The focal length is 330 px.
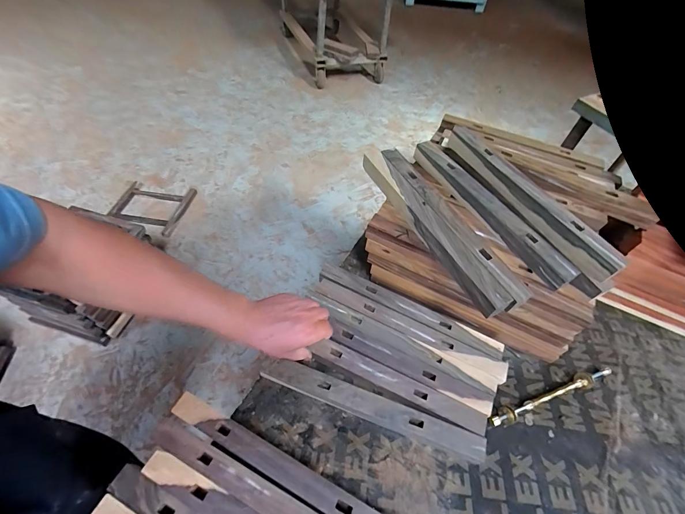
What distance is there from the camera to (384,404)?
1.498 feet

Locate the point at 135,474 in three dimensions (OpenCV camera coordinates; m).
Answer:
(-0.248, 0.260, 0.389)

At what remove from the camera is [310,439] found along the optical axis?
0.452 metres

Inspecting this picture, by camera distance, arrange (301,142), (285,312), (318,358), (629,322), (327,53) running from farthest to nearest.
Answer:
(327,53) → (301,142) → (629,322) → (318,358) → (285,312)

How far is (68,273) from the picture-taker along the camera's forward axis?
0.306 metres

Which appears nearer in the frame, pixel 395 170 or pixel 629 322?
pixel 395 170

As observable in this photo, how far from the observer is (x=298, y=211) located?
5.657 feet

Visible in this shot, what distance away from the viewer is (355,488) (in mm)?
423

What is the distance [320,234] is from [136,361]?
0.932m

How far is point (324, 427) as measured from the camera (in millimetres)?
463

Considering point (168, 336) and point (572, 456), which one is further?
point (168, 336)

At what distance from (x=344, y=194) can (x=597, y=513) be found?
63.58 inches

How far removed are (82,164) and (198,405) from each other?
1.962m

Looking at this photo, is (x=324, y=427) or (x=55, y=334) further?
(x=55, y=334)

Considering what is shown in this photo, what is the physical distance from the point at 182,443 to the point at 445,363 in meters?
0.382

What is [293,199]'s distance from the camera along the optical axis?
179.4 cm

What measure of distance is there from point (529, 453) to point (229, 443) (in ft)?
1.360

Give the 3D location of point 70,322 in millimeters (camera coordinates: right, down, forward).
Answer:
(-930, 226, 1114)

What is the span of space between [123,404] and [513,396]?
1221 mm

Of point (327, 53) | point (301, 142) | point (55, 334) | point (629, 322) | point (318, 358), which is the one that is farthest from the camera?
point (327, 53)

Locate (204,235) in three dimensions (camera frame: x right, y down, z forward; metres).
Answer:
(-0.661, -0.101, 1.560)

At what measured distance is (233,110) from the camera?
2.253 m

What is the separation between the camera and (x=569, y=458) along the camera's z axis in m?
0.461
